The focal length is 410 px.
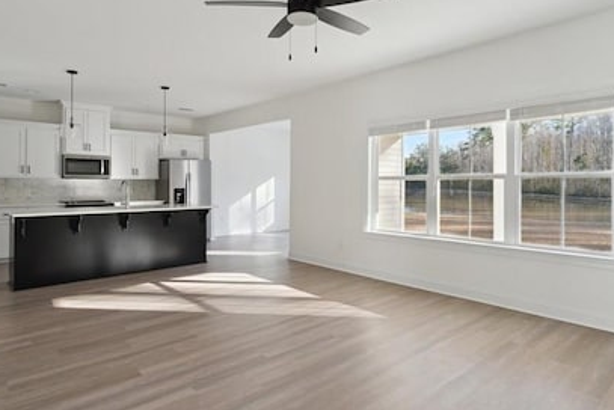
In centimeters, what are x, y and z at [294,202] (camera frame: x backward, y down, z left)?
(-690, -6, 19)

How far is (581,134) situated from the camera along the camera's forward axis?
3.76 m

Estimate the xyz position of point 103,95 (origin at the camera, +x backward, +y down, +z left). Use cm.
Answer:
(-712, -189, 348)

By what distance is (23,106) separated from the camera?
7.40 meters

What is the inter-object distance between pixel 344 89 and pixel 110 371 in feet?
14.9

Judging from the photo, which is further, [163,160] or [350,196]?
[163,160]

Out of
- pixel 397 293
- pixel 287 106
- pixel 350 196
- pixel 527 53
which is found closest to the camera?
pixel 527 53

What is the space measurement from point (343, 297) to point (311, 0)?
3116 mm

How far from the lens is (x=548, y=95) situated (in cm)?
385

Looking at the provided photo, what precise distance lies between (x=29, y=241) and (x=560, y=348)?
5.67 m

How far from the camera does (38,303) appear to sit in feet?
14.7

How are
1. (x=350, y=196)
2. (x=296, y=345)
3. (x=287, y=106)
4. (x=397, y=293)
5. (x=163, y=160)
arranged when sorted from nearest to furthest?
(x=296, y=345)
(x=397, y=293)
(x=350, y=196)
(x=287, y=106)
(x=163, y=160)

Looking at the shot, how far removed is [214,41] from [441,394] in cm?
382

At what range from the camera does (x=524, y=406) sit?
241 centimetres

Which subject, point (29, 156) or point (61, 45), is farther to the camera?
point (29, 156)

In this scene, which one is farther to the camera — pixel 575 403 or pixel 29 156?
pixel 29 156

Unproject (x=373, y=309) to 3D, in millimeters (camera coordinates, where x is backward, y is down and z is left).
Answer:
(-4223, 1041, -675)

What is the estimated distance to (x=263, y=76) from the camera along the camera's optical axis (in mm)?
5688

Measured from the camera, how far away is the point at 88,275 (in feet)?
18.3

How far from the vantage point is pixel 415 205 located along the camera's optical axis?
5.24 m

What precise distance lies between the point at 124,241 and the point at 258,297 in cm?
242

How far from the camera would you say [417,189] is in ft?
17.2

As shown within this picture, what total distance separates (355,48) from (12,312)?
14.4ft
